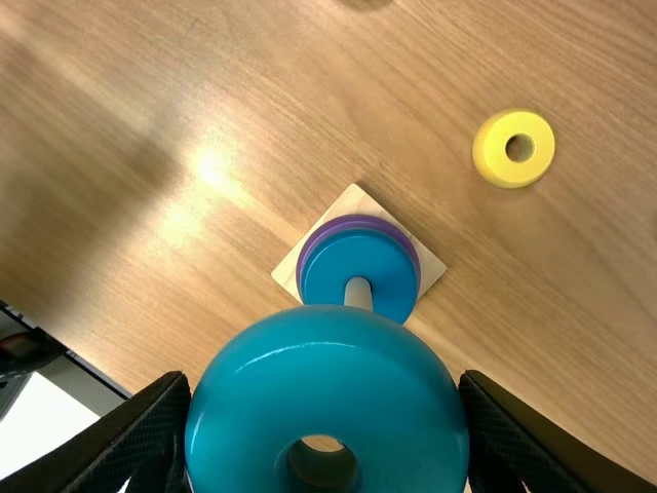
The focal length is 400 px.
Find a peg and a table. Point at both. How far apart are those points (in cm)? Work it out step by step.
Peg: at (359, 293), depth ~ 20.3 cm
Table: at (575, 277), depth ~ 27.5 cm
Gap across the image ~ 15.7 cm
Depth gap = 27.5 - 20.3 = 7.2 cm
Straight-line distance = sqrt(gap across the image**2 + depth gap**2) = sqrt(15.7**2 + 7.2**2) = 17.3 cm
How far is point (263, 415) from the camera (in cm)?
7.9
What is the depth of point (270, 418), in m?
0.080
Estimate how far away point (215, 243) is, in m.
0.287
